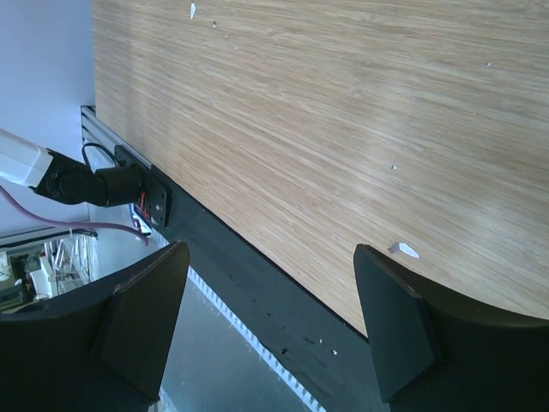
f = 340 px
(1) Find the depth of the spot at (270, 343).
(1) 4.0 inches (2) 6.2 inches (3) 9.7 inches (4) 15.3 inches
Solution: (4) 15.3 inches
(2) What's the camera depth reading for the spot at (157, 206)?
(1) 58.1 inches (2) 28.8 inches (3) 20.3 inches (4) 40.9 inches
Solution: (3) 20.3 inches
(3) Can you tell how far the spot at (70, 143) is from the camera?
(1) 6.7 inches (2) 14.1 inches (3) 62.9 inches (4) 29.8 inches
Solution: (4) 29.8 inches
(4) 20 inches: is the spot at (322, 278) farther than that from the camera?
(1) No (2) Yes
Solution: (1) No
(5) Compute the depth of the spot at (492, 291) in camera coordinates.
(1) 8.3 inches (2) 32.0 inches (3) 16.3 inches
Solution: (1) 8.3 inches
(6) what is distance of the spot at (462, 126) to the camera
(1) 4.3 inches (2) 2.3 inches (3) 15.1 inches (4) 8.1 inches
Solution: (4) 8.1 inches
